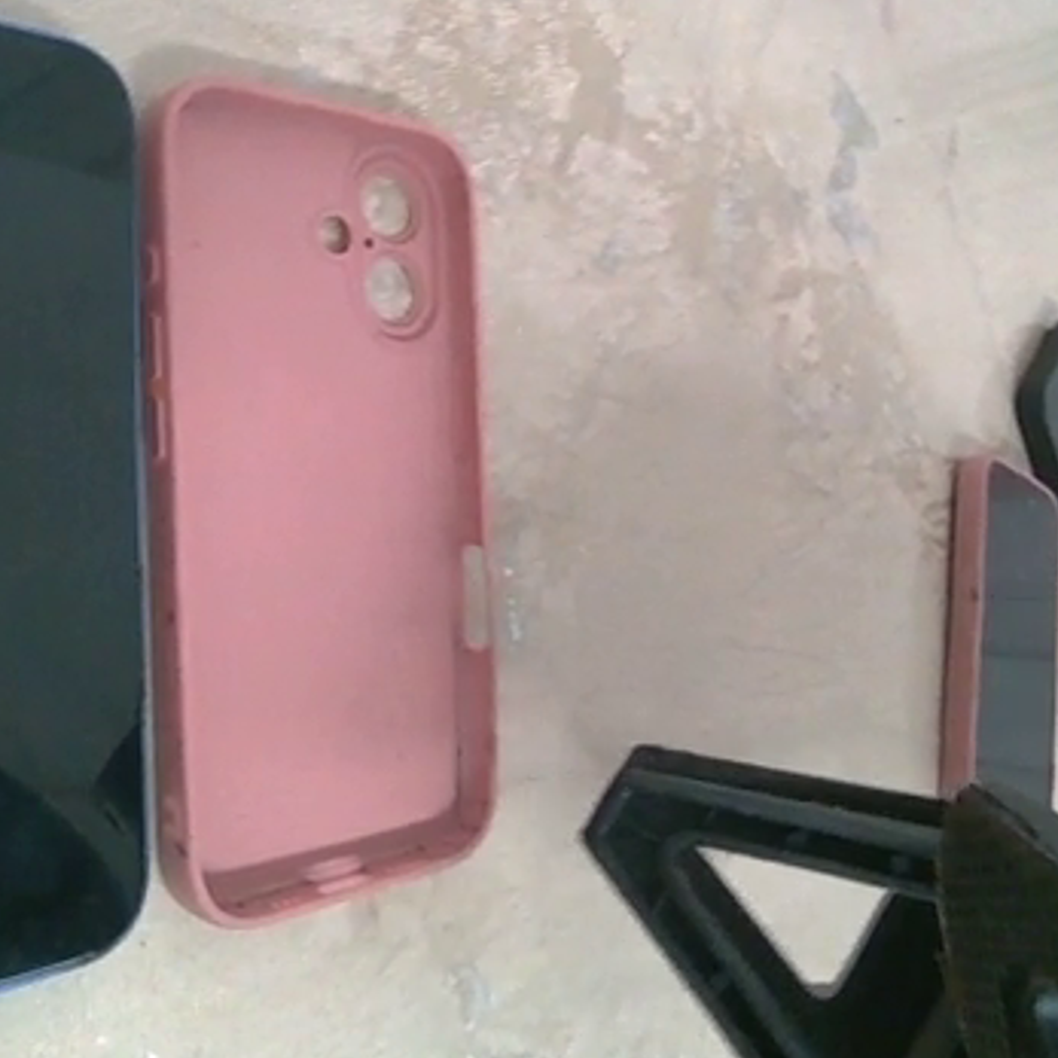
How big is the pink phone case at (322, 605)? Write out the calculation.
Real size ≈ 15.3 cm
Edge pixels: (315, 103), (327, 902)
Size in pixels = sqrt((327 - 315)^2 + (902 - 103)^2) = 799 px
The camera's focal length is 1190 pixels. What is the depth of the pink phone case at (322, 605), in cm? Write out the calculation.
Depth = focal length * real size / size in pixels = 1190 * 15.3 / 799 = 22.8 cm
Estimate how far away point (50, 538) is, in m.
0.187
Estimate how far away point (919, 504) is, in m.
0.412
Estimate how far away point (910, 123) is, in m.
0.433
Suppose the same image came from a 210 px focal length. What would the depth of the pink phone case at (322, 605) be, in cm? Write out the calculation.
Depth = focal length * real size / size in pixels = 210 * 15.3 / 799 = 4.0 cm
